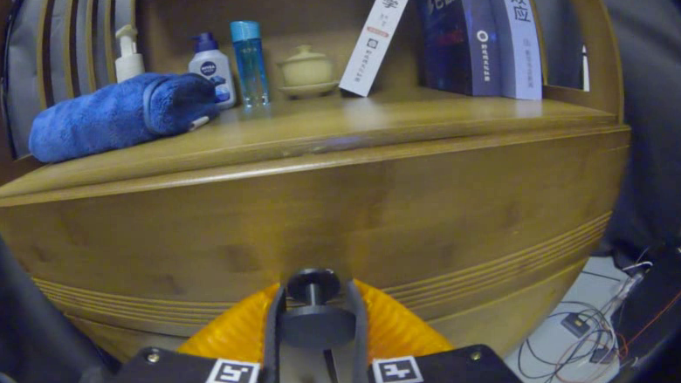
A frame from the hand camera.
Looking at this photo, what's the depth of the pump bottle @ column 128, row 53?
27.9 cm
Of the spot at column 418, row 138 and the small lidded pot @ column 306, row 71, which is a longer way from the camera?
the small lidded pot @ column 306, row 71
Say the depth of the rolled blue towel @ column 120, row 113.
15.6 cm
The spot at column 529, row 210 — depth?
16.0 cm
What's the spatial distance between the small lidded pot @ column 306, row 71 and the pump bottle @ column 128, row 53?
27.1 cm
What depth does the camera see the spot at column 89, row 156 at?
16.4 cm
